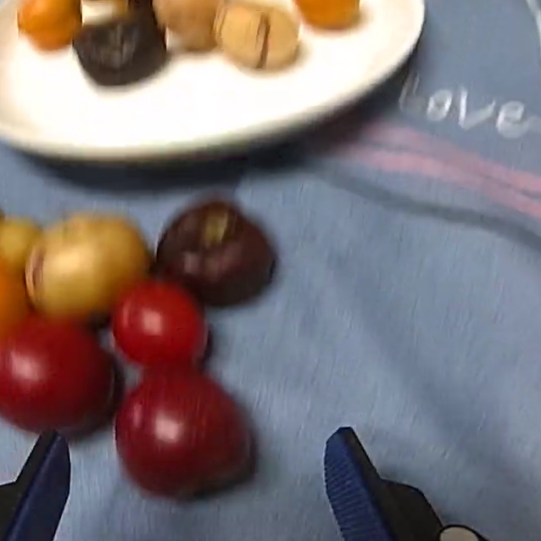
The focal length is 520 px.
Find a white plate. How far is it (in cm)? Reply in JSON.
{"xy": [35, 99], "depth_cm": 25.7}
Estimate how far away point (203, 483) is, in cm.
13.9
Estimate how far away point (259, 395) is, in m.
0.167
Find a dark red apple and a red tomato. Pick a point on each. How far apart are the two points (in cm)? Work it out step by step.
Dark red apple: pixel (186, 440), depth ≈ 13.5 cm
Red tomato: pixel (157, 321), depth ≈ 16.1 cm
Offset across the image ≈ 3.2 cm
Depth offset = 16.1 - 13.5 = 2.6 cm
Total distance = sqrt(offset across the image^2 + depth offset^2) = sqrt(3.2^2 + 2.6^2) = 4.1 cm
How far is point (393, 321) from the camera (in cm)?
17.0
